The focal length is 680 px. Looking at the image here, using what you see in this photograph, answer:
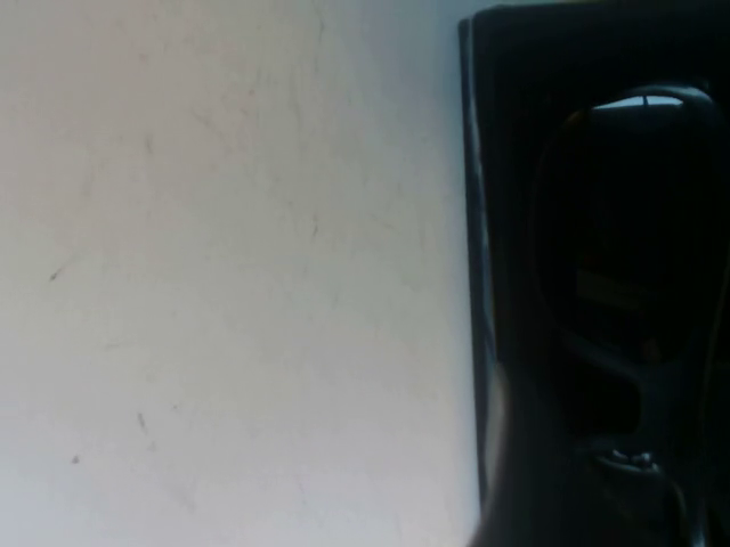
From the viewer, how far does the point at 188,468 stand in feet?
0.646

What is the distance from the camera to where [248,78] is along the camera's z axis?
0.577ft

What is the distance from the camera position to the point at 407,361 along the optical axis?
7.24 inches

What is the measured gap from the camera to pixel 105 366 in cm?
19.4

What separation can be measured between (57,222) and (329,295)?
0.077 m

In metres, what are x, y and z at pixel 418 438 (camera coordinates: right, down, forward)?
(0.017, 0.043, 0.187)

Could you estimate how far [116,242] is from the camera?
18.8 cm

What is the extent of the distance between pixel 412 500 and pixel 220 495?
5.5cm

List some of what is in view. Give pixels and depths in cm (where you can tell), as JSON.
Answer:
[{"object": "case wall", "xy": [476, 228], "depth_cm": 17.4}, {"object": "glasses", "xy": [622, 262]}]

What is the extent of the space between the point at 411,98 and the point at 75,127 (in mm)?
89

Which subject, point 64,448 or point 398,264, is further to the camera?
point 64,448

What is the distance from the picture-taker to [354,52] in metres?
0.172

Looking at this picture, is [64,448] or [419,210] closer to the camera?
[419,210]

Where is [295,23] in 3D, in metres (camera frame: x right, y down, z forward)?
(-0.015, -0.065, 0.173)

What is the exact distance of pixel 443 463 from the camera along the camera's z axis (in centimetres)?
18.8

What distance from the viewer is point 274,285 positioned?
18.4 centimetres
